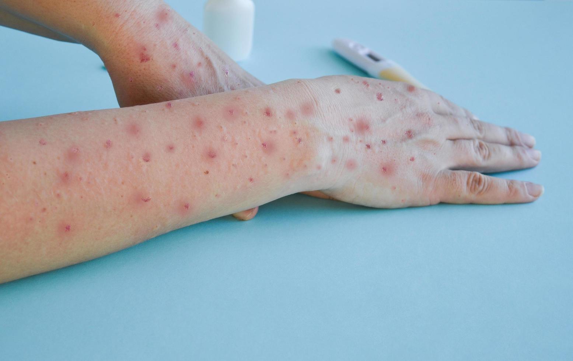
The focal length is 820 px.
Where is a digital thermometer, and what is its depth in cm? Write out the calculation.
Position in the image: (372, 62)
Edge pixels: (332, 42), (426, 88)
Span in the image = sqrt((426 - 332)^2 + (88 - 42)^2) = 105 px
Physical span ≈ 8.5 cm
Depth = focal length * physical span / span in the image = 820 * 8.5 / 105 = 66.4 cm
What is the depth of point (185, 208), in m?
0.428
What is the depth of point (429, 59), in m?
0.725
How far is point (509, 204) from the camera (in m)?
0.511
